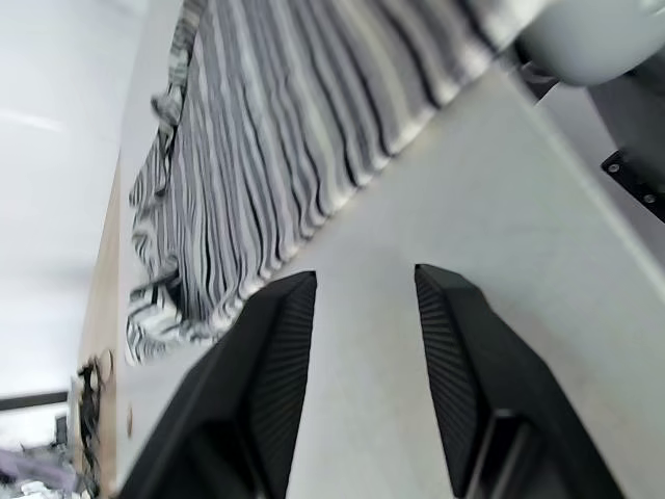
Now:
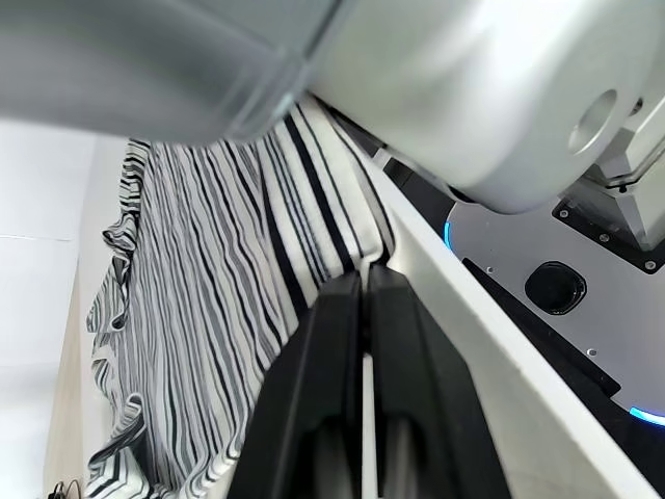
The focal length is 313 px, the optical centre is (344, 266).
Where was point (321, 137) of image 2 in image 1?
out of view
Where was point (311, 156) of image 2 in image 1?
out of view
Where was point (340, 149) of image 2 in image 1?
out of view
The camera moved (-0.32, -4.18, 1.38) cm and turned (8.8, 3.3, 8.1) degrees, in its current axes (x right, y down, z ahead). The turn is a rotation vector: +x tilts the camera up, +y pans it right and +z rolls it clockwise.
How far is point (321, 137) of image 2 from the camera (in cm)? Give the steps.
Same point in image 1: out of view, so can't triangulate
Depth ~ 10.1 cm
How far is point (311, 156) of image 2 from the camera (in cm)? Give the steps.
Same point in image 1: out of view, so can't triangulate
Depth ~ 10.2 cm
